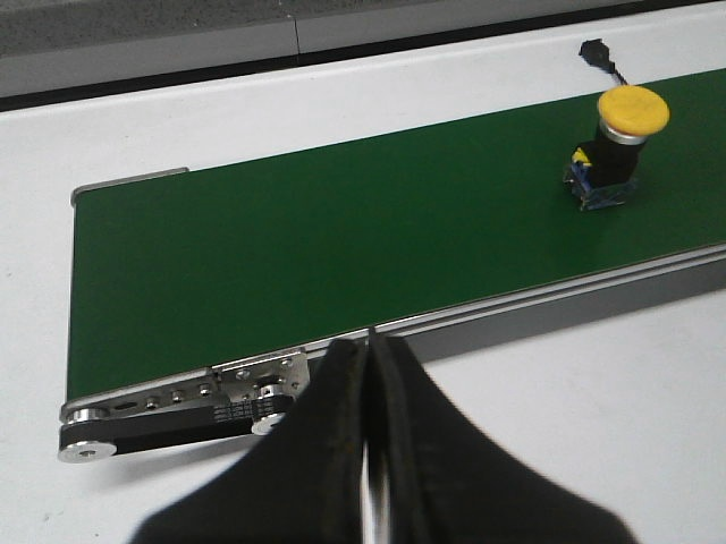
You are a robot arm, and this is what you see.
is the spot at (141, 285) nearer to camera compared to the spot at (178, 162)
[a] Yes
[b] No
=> a
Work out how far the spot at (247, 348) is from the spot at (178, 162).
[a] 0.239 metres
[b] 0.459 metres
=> a
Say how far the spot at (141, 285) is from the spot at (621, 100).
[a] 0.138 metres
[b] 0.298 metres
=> b
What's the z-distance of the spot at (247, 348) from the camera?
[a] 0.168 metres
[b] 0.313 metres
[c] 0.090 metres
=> b
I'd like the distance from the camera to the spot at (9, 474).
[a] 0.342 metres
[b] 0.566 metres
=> a
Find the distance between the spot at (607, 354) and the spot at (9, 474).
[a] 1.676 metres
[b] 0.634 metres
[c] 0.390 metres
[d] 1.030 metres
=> c
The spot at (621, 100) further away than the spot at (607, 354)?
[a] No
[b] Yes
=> a
